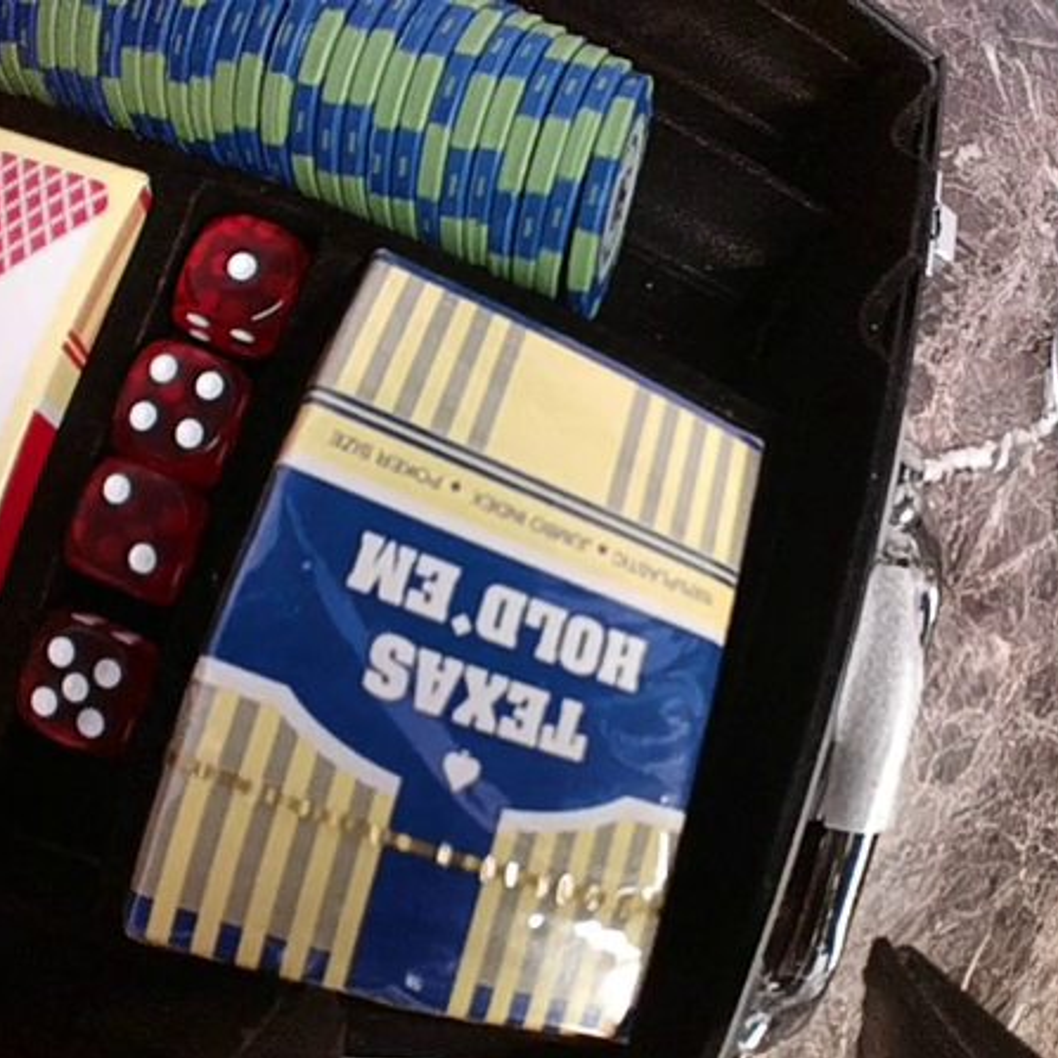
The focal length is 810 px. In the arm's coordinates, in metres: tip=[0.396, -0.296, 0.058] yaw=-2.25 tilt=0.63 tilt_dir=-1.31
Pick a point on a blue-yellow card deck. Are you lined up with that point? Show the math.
Blue-yellow card deck: at (424, 794)
Spot straight below the gripper: (600, 1001)
Error right in the picture ≈ -0.020 m
Error up in the picture ≈ 0.028 m
Picture right, in the arm's axes = (cos(yaw), sin(yaw)) = (cos(-2.25), sin(-2.25)) = (-0.628, -0.778)
Picture up, in the arm's axes = (-sin(yaw), cos(yaw)) = (0.778, -0.628)
Move = error right · picture right + error up · picture up = -0.020 · (-0.628, -0.778) + 0.028 · (0.778, -0.628) = (0.034, -0.002) m
Target = tip + move = (0.396, -0.296) + (0.034, -0.002) = (0.430, -0.298) m
Distance to move = √(0.034² + (-0.002)²) = 0.034 m
Lined up (within 0.02 m)? 0.034 ≥ 0.02, so no
